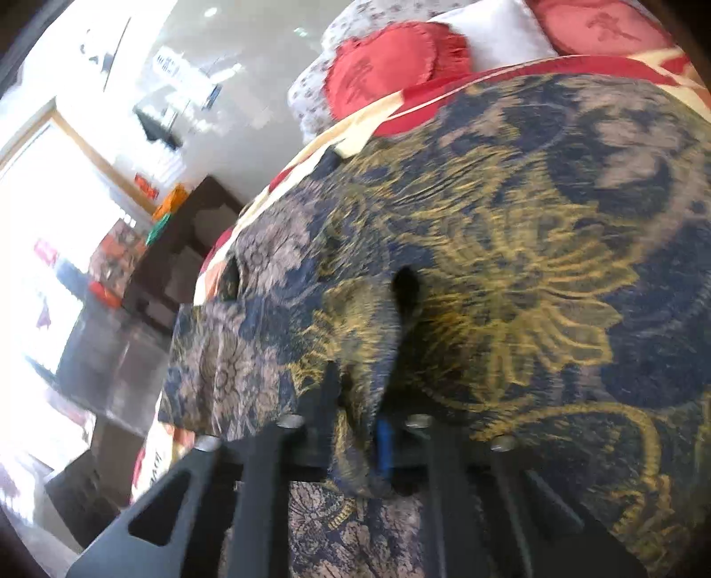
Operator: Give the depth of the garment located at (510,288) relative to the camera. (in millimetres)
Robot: 91 millimetres
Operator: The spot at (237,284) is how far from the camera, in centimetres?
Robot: 23.4 centimetres
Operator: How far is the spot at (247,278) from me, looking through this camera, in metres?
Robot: 0.225 metres
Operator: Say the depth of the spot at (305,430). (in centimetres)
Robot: 7.5 centimetres
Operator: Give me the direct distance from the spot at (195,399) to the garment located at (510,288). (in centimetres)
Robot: 25.4 centimetres
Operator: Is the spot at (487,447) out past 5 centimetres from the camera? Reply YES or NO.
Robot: YES
